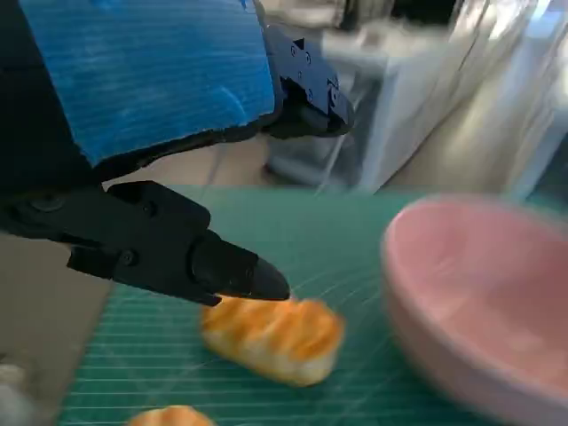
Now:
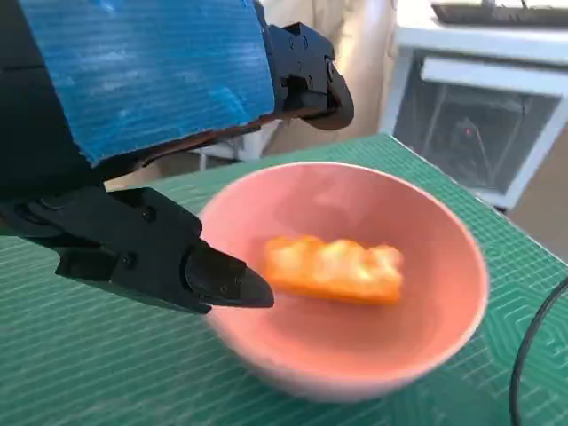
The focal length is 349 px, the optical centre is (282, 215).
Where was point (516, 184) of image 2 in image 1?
out of view
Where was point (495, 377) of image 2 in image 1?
out of view
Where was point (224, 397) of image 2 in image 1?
[364, 392]
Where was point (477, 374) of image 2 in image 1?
out of view
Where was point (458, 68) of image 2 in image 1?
out of view
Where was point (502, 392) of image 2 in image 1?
out of view
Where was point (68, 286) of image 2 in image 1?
hidden
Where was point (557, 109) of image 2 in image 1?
out of view
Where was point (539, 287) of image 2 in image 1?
out of view
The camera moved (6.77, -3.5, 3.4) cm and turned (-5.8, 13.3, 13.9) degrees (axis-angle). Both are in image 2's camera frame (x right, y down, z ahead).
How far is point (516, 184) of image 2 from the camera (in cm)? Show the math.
Same point in image 1: out of view, so can't triangulate
Depth: about 122.3 cm
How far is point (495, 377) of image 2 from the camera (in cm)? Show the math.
Same point in image 1: out of view, so can't triangulate
Depth: about 26.9 cm
